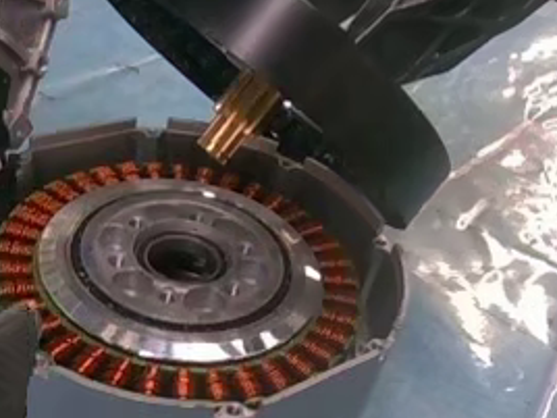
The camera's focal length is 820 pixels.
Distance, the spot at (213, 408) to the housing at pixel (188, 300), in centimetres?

3.1 cm

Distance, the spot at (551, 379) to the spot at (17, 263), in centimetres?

13.6 cm

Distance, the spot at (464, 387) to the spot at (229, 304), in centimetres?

7.4 cm

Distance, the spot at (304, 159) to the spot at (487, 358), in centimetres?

7.1 cm

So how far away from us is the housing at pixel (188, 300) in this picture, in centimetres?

15.7 cm

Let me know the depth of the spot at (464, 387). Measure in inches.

7.9 in

